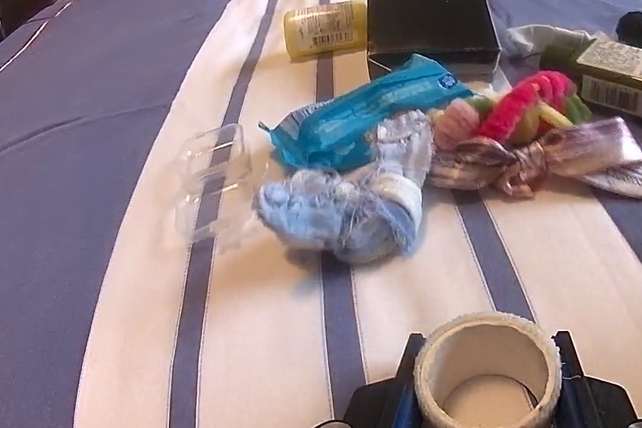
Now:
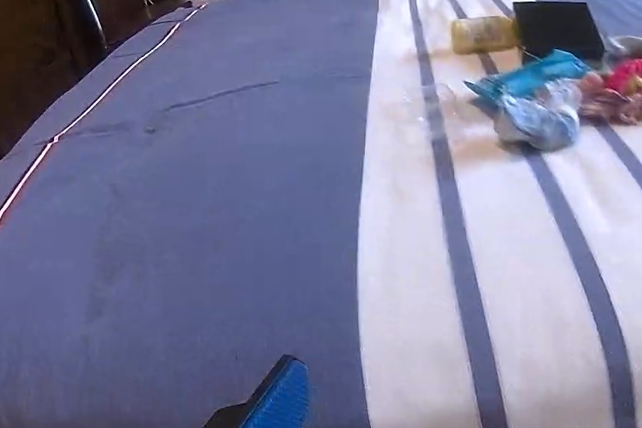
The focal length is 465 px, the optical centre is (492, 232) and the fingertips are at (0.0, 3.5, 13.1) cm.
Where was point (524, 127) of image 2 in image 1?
[309, 236]
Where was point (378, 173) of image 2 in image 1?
[108, 325]
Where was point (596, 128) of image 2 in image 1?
[460, 209]
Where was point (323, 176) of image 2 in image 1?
[51, 313]
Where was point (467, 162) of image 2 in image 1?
[229, 296]
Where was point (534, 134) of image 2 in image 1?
[332, 243]
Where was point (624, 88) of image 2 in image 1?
[514, 131]
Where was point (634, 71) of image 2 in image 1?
[536, 96]
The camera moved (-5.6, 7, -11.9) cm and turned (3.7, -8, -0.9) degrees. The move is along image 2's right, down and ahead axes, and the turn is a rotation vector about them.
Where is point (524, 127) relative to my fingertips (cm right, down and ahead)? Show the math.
In image 1: (309, 236)
Lens distortion: small
Without the rotation = (309, 236) rotated by (-3.7, 8, 0.9) degrees = (380, 263)
Shift in x = 380 − 524 = -144 px
Pixels from centre = 380 − 492 = -112 px
Depth = (focal length × move right − pixels from centre × move ahead) ÷ shift = (465 × (-5.6) − (-112) × (-11.9)) ÷ (-144) = (-2604 − 1332.8) ÷ (-144) = -3936.8 ÷ (-144) = 27.3 cm
Right of the camera = (x − centre x) × depth ÷ focal length = (524 − 492) × 27.3 ÷ 465 = 1.9 cm
Down from the camera = (y − centre y) × depth ÷ focal length = (127 − 232) × 27.3 ÷ 465 = -6.2 cm
Offset = (right, down, depth) − fingertips = (1.9, -6.2, 27.3) − (0.0, 3.5, 13.1) = (1.9, -9.7, 14.2) cm
Between the fingers? no
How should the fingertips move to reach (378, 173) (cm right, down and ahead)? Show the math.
In image 1: (108, 325)
Lens distortion: too large to triangulate
Depth by eye ≈ 26.2 cm
Right of the camera ≈ -6.6 cm
Down from the camera ≈ -3.4 cm
Offset = (right, down, depth) − fingertips = (-6.6, -3.4, 26.2) − (0.0, 3.5, 13.1) = (-6.6, -6.9, 13.1) cm
Between the fingers? no
